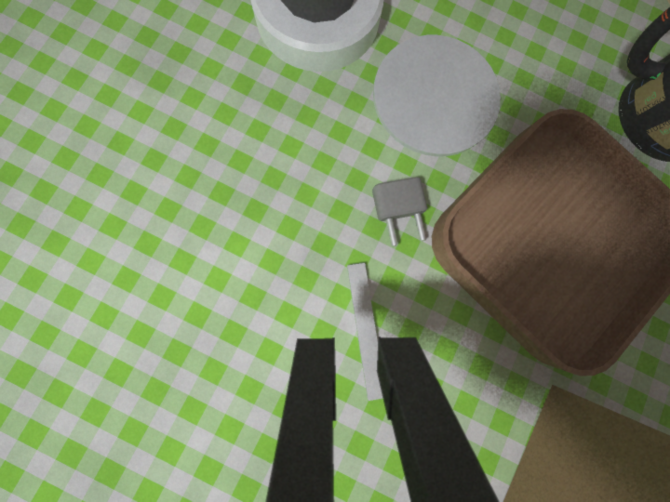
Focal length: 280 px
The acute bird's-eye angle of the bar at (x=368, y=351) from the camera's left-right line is 81°.
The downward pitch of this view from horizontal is 83°.
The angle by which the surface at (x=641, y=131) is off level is 87°.
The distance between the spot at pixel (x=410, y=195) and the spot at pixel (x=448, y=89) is 0.088 m.
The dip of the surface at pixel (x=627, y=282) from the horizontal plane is 0°.
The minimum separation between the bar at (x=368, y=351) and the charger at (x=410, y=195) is 0.020 m.
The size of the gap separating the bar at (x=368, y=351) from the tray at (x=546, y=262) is 0.047 m.
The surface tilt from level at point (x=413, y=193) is 0°.
